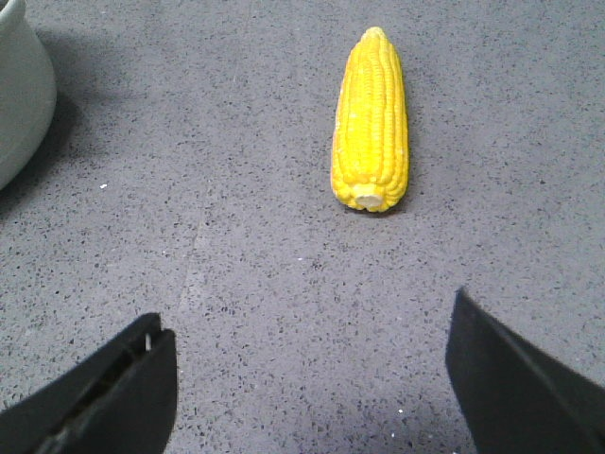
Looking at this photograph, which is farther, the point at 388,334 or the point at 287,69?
the point at 287,69

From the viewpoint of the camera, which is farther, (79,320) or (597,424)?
(79,320)

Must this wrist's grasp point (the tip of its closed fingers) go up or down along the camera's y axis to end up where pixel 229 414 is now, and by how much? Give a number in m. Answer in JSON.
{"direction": "down", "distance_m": 0.075}

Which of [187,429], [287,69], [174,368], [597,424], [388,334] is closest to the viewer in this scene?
[597,424]

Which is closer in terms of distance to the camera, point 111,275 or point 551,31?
point 111,275

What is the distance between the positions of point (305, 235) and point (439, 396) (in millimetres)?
127

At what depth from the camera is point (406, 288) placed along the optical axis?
0.288 metres

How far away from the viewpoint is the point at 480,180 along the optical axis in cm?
33.4

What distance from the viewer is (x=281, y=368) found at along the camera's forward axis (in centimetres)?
26.4

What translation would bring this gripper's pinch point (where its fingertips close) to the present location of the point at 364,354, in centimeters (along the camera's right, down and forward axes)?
(3.4, 4.7, 15.0)

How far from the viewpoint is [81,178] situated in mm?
357

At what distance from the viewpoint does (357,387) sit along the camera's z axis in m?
0.256

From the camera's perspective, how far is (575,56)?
0.406 meters

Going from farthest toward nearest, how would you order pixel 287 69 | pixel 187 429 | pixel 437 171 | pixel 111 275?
pixel 287 69
pixel 437 171
pixel 111 275
pixel 187 429

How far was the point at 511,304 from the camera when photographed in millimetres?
279

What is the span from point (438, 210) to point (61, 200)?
271 millimetres

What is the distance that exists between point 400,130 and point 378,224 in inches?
2.53

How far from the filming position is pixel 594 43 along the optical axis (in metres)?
0.415

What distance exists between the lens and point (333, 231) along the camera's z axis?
0.316 metres

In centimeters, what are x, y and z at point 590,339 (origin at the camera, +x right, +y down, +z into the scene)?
(16.4, 6.9, 26.4)

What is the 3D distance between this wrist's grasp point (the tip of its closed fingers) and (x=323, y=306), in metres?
0.170

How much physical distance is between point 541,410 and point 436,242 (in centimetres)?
23.8

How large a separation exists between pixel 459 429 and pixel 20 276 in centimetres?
28.4

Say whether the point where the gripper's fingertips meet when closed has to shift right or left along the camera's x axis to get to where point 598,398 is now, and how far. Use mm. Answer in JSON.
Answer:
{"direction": "right", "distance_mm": 43}

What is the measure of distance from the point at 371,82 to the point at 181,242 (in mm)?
174

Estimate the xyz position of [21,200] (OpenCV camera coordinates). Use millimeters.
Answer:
(-206, -11, 347)

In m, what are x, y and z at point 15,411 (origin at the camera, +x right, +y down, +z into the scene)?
(-0.045, 0.031, 0.073)
